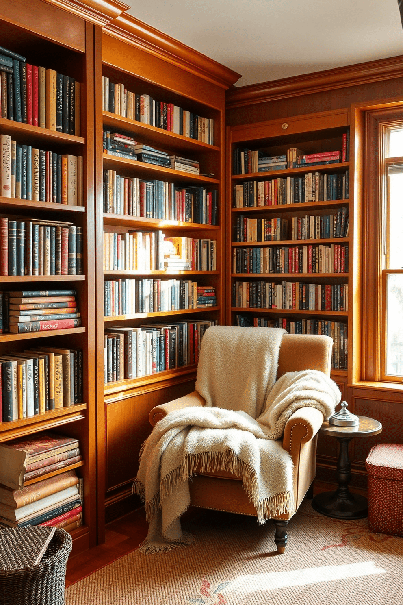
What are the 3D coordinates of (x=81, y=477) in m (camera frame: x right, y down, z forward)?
(-0.62, 0.90, 2.79)

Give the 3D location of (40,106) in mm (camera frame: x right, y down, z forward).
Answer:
(-752, -915, 2527)

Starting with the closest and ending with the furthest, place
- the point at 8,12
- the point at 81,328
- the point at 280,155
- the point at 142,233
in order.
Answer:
1. the point at 8,12
2. the point at 81,328
3. the point at 142,233
4. the point at 280,155

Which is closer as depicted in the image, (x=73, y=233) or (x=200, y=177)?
(x=73, y=233)

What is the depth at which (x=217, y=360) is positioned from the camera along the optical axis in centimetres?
331

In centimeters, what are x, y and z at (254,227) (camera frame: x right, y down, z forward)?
(38, -54, 391)

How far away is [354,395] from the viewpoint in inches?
139

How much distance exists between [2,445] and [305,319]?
2.16 m

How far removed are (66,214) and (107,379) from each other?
92 cm

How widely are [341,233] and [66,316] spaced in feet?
6.22

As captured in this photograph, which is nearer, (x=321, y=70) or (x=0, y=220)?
(x=0, y=220)

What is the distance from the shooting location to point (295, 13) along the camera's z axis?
2.80 m

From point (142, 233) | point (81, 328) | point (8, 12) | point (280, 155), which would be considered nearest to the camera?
point (8, 12)

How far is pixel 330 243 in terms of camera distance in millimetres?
3758

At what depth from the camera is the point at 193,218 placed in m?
3.72

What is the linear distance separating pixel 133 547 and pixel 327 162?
262 centimetres

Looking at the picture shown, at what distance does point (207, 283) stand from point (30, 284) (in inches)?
57.9

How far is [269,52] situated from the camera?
129 inches

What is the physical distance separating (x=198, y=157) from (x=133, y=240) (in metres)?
1.08

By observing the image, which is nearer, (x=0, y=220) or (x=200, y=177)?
(x=0, y=220)

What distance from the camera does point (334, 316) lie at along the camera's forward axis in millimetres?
3816

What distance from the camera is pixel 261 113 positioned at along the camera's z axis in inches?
154

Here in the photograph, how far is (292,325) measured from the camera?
379 cm
